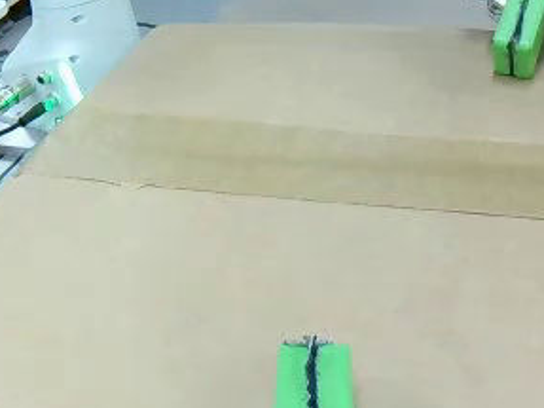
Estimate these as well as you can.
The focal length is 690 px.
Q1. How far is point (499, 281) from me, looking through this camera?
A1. Maybe 17.5 cm.

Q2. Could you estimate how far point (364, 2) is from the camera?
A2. Approximately 61.7 cm.

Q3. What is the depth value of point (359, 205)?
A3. I'd estimate 21.1 cm.

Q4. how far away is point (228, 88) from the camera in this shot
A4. The camera is 29.7 cm from point (228, 88).

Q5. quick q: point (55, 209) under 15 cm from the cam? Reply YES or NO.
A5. NO

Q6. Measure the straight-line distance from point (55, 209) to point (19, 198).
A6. 1.9 cm

